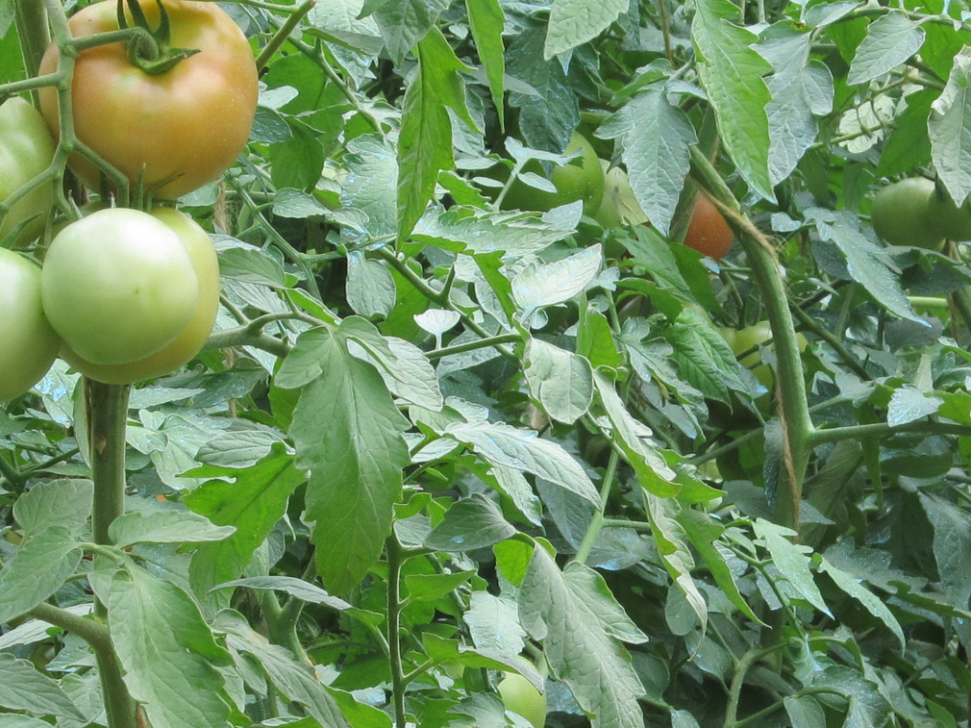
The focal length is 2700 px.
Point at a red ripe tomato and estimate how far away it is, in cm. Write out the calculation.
Location: (163, 103)
Edge pixels: (43, 64), (255, 117)
Span in the image = sqrt((255 - 43)^2 + (117 - 64)^2) = 219 px
Actual span ≈ 7.4 cm
Distance from the camera = focal length * actual span / span in the image = 2700 * 7.4 / 219 = 91.2 cm
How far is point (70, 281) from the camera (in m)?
0.864
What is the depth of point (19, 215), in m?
0.903
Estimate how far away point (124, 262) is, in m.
0.864
